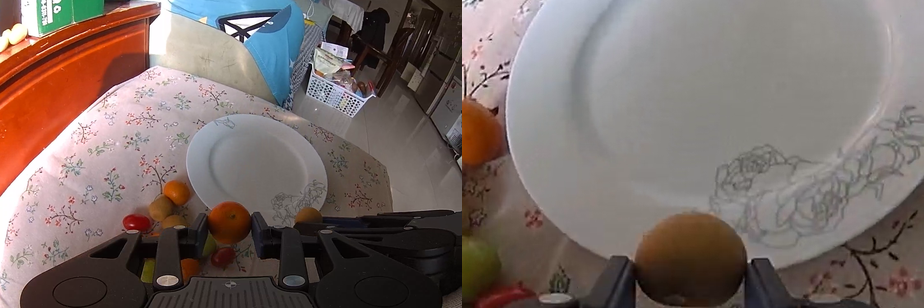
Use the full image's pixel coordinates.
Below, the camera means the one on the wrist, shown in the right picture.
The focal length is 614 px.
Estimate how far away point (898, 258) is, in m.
0.203
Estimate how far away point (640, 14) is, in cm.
29.2
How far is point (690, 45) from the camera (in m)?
0.274
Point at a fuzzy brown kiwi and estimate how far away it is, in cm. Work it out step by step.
Location: (690, 259)
Edges: (690, 213), (690, 307)
Span in pixels = 307 - 213 = 94 px
True span ≈ 2.3 cm
Depth = focal length · true span / span in pixels = 614 · 2.3 / 94 = 15.0 cm
